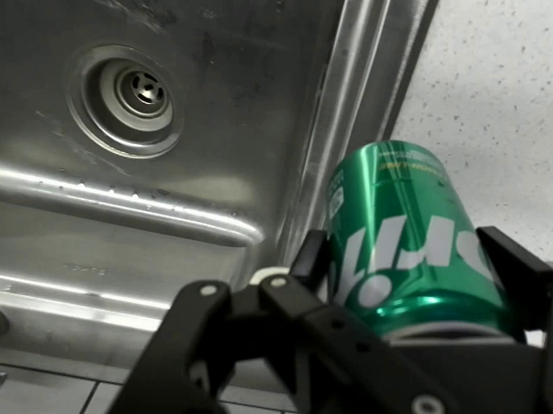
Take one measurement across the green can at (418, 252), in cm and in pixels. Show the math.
Physical span ≈ 5.5 cm
Edge pixels: (329, 295), (473, 227)
Span in pixels = √((473 - 329)² + (295 - 227)²) = 159 px
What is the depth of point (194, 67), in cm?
39.3
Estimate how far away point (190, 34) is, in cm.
37.5
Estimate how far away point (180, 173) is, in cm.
45.1
